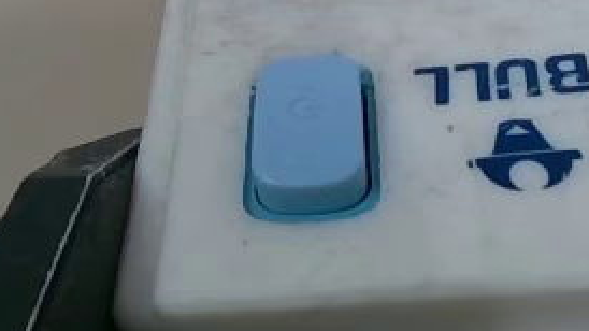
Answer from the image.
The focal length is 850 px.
If the blue switch is nudged a bit to the left in the camera view, does the horizontal gap between it and the scuffed power strip shrink? Answer: no
If the scuffed power strip were turned to face away from the blue switch, which way would it face in the image, left or right? Answer: right
If a camera held a short fixed distance away must tile images to capture a whole object, which of the blue switch or the scuffed power strip would need fewer tiles? Answer: the blue switch
